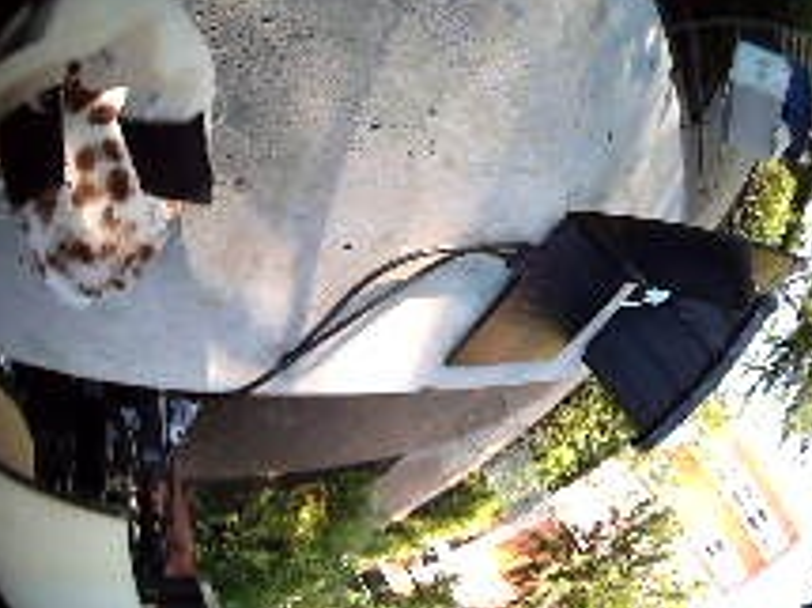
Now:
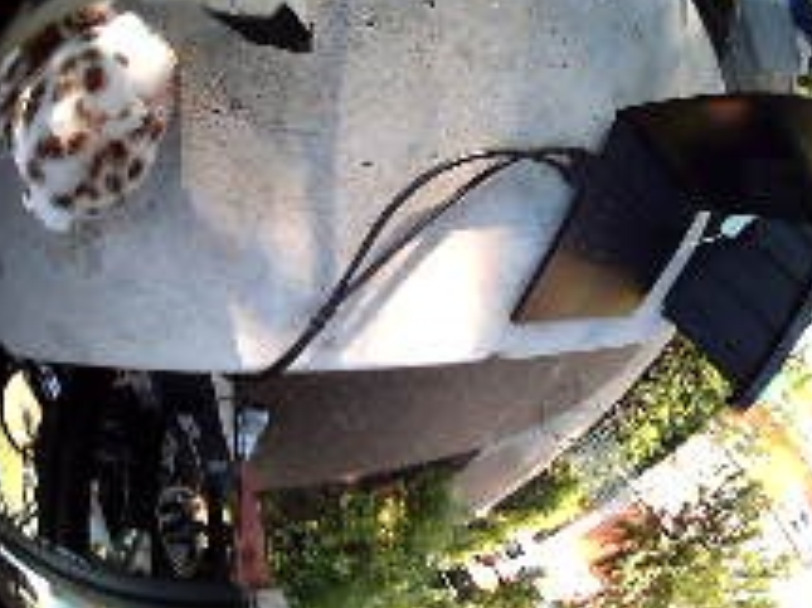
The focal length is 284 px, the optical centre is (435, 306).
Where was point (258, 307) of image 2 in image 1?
[232, 345]
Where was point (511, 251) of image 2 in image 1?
[453, 313]
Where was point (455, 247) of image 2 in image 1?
[406, 309]
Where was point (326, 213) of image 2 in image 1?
[305, 279]
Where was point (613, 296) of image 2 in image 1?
[537, 346]
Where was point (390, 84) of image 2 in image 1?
[380, 181]
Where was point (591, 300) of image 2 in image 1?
[517, 349]
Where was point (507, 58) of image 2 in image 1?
[486, 165]
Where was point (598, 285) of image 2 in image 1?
[524, 338]
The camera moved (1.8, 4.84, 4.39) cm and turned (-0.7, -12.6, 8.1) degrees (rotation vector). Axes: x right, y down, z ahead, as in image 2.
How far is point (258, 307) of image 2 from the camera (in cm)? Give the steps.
In image 1: (232, 345)
Lens distortion: too large to triangulate
Depth ≈ 19.0 cm
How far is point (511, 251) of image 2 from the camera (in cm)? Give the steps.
In image 1: (453, 313)
Lens distortion: small
Without the rotation = (453, 313) rotated by (0.7, 12.6, -8.1) degrees = (518, 302)
Disparity in y = 302 - 251 = 51 px
Pixels from centre = 302 - 306 = -4 px
Depth = (focal length × move down - pixels from centre × move ahead) / disparity = (284 × 4.84 - (-4) × 4.39) / 51 = (1374.56 - (-17.56)) / 51 = 1392.12 / 51 = 27.3 cm
